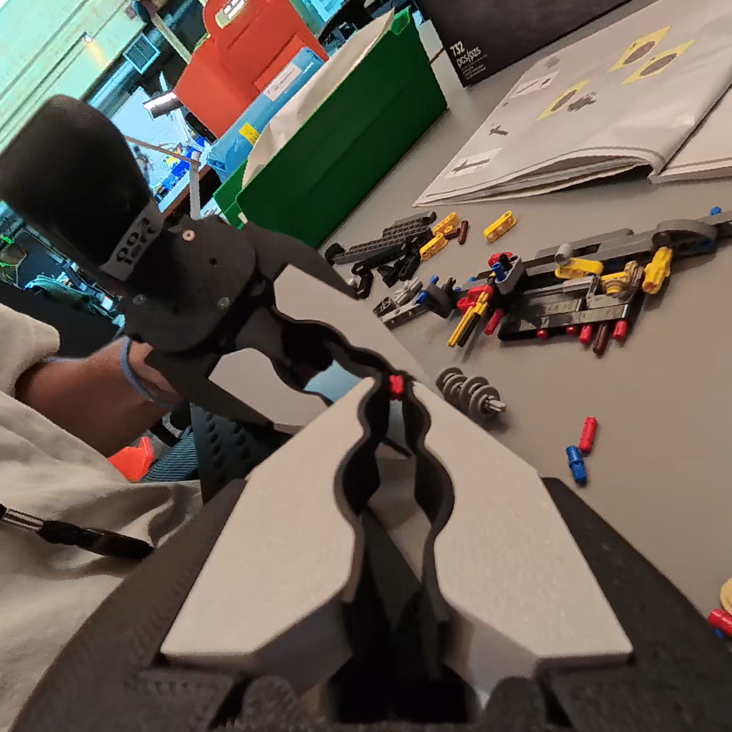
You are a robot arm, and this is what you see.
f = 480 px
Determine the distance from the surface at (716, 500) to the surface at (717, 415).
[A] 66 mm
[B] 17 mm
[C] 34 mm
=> C
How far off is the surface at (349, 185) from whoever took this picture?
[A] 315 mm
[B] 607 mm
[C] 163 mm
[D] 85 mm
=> B
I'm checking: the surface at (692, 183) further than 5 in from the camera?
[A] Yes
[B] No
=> A
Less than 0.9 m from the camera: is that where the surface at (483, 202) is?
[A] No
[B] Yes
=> B
